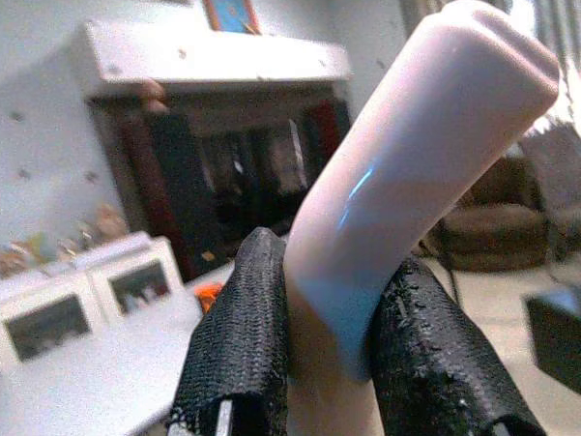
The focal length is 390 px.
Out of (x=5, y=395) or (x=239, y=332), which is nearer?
(x=239, y=332)

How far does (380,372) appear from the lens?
6.6 cm

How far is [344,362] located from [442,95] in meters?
0.052

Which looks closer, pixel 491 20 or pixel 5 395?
pixel 491 20

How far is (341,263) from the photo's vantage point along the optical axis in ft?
0.230

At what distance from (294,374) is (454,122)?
0.184 feet

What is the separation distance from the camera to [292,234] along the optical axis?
0.078m

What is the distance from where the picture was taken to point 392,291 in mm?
70

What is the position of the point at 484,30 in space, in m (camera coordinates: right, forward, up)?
(0.031, 0.062, 0.030)

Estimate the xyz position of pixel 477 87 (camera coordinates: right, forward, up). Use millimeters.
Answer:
(30, 62, 21)

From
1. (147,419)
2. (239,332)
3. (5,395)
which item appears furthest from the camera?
(5,395)

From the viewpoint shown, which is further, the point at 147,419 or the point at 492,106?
the point at 147,419

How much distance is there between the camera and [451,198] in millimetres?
70

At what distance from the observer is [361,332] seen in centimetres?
7.4

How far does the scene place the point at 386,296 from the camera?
2.78 inches

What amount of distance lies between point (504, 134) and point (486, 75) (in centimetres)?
1.1

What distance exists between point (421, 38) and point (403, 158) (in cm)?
2.1

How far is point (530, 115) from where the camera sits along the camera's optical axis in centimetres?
6.5

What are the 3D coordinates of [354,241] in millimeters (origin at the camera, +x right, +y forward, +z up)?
(11, 69, -4)

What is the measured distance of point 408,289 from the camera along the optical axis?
69 mm

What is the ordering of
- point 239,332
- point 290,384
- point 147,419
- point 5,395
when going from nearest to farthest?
point 239,332 < point 290,384 < point 147,419 < point 5,395
